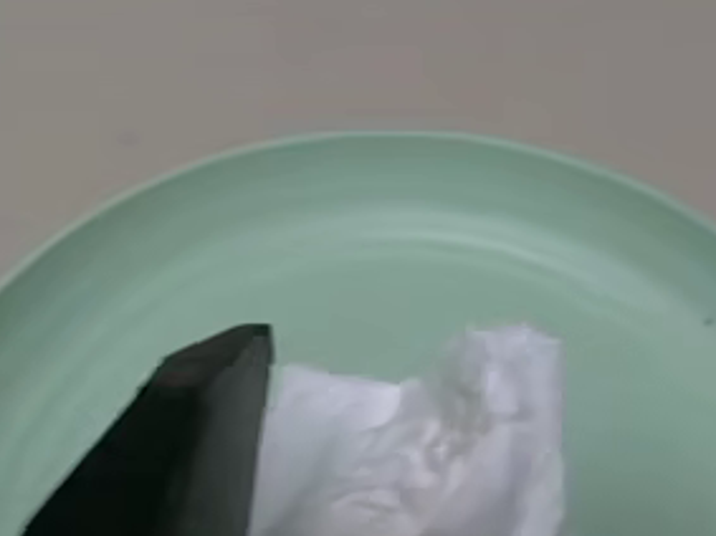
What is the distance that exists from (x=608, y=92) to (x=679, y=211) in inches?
3.18

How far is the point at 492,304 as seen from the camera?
0.22m

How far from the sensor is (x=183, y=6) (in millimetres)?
300

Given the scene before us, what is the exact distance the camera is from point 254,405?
116 mm

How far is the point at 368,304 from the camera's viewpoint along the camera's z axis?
219 millimetres

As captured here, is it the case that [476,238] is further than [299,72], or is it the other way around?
[299,72]

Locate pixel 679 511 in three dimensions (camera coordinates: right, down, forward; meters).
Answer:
(0.063, 0.047, 0.188)

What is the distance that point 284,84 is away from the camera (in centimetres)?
28.1

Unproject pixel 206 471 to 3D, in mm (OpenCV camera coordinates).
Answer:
(-14, 19, 97)

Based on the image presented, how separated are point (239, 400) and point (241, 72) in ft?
0.61

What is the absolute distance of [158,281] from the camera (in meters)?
0.21

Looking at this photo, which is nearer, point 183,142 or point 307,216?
point 307,216

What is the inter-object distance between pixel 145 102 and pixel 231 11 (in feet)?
0.15

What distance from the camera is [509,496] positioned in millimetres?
147

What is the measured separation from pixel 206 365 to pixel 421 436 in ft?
0.17

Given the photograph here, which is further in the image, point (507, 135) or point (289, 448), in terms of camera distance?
point (507, 135)

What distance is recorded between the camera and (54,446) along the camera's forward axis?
0.19 meters

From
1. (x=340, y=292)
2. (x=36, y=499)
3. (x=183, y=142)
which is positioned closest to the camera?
(x=36, y=499)

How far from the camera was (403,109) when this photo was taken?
27.7 centimetres

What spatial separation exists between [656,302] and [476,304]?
0.04m

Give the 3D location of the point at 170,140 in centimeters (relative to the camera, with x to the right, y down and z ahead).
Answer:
(-4.8, -3.4, 26.3)

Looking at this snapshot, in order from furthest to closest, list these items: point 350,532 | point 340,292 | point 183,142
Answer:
1. point 183,142
2. point 340,292
3. point 350,532

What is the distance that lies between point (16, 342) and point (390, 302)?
0.08 m
